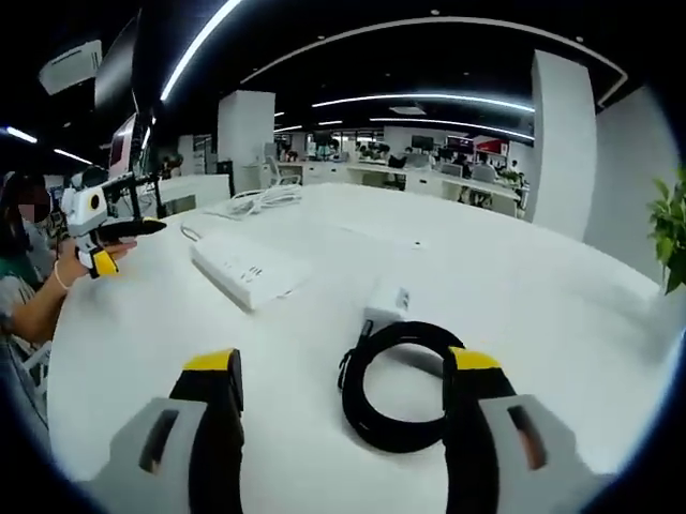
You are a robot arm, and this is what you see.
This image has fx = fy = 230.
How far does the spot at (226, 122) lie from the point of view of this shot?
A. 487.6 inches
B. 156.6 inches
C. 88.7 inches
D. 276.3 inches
B. 156.6 inches
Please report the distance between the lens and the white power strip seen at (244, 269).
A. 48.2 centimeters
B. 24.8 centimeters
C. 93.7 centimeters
B. 24.8 centimeters
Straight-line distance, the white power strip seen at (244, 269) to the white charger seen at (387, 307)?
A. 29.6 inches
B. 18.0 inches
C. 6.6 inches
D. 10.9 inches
C. 6.6 inches
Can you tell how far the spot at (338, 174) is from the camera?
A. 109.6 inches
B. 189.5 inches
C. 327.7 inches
A. 109.6 inches
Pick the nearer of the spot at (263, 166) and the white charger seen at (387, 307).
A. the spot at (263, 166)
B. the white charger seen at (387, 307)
B. the white charger seen at (387, 307)
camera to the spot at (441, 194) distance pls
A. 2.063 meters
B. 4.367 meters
A. 2.063 meters
